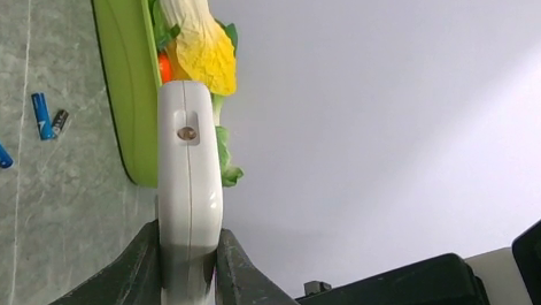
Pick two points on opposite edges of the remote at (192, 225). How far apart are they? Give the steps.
Actual size ≈ 1.6 cm
Edges: (159, 225), (221, 225)
Size in pixels = 221 - 159 = 62 px
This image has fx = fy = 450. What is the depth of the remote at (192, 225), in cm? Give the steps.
Depth = focal length * actual size / size in pixels = 450 * 1.6 / 62 = 11.6 cm
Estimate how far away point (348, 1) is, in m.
0.796
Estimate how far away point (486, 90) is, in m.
0.778
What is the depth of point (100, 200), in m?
0.530
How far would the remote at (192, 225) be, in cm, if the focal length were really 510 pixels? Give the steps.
Depth = focal length * actual size / size in pixels = 510 * 1.6 / 62 = 13.2 cm
